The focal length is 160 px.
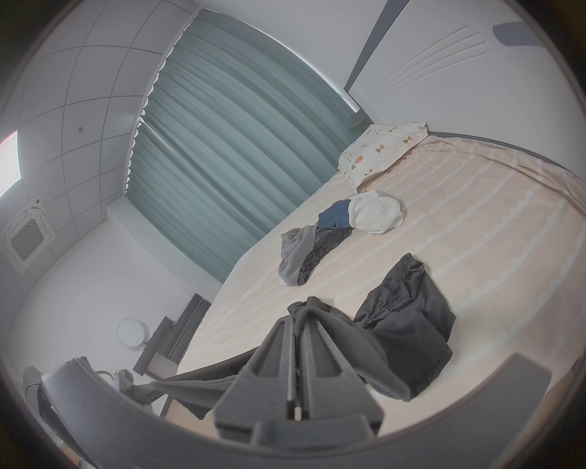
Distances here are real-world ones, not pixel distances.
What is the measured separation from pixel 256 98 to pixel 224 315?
6.097 ft

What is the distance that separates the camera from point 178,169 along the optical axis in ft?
5.66

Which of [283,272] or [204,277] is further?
[204,277]

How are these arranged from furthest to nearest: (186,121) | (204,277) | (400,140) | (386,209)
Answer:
(204,277) > (186,121) > (400,140) > (386,209)

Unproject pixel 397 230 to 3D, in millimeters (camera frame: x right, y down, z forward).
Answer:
(274, -12, 367)

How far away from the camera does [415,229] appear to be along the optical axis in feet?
1.05

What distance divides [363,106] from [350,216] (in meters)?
0.98

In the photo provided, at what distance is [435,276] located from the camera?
0.22 metres

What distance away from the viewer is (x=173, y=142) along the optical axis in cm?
152.0

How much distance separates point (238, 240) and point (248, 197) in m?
0.72

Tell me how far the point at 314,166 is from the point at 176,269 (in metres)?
2.80

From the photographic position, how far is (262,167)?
1596mm

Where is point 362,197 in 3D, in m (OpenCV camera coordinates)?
(0.204, -0.109, 0.429)

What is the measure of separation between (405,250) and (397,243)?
0.03 metres

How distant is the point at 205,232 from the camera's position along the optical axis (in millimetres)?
2248

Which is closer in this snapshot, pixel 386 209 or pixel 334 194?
pixel 386 209

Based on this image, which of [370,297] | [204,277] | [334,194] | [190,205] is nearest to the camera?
[370,297]

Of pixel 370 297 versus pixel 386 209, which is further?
pixel 386 209

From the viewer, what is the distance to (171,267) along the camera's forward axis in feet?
7.74

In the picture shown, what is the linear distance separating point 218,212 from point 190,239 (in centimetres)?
91.9

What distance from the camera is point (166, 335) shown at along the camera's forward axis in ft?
5.70

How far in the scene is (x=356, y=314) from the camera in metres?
0.28

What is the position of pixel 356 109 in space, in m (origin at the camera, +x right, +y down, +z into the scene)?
(0.567, -1.103, 1.110)
